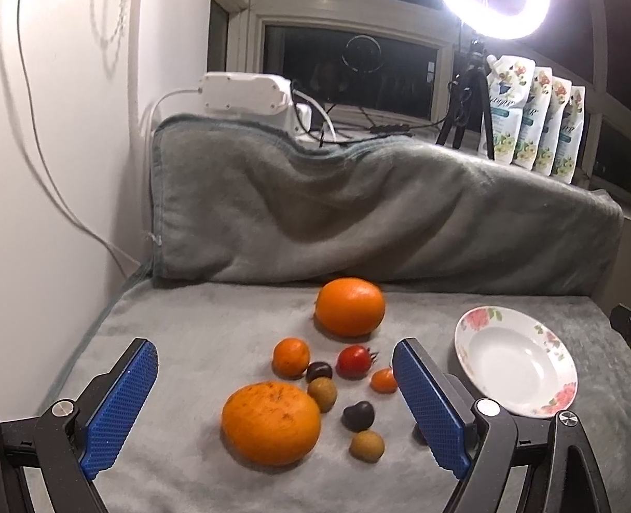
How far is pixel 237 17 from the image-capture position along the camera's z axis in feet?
2.70

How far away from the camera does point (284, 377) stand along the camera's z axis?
293mm

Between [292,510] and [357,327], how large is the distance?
0.650 feet

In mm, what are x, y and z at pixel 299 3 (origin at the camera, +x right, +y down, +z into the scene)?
(-24, -857, 837)

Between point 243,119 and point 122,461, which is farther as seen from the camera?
point 243,119

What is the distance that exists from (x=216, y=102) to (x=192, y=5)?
27.1 cm

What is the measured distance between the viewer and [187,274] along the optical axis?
382mm

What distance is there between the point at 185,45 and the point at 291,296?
0.47 meters

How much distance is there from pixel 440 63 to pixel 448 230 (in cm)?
91.8

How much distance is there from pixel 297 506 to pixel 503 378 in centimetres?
26.0

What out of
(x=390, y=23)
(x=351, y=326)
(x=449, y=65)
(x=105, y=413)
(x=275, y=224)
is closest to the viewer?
(x=105, y=413)

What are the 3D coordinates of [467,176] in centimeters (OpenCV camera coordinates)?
(20.1, -10.2, 37.4)

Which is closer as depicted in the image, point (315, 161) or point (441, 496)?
point (441, 496)

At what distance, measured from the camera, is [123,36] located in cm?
27.0

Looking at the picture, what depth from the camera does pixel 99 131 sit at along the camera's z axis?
28.2cm

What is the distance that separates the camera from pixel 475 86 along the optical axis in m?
0.43

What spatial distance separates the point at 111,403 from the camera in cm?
6.9

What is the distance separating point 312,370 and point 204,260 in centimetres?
19.7

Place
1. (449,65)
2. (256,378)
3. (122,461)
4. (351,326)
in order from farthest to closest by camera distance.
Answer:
(449,65) > (351,326) > (256,378) > (122,461)

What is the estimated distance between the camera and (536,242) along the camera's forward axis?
423mm

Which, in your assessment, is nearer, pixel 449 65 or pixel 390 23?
pixel 390 23

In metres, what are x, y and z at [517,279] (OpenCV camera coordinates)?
(0.340, 0.038, 0.456)

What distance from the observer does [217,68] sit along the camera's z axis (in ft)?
2.87
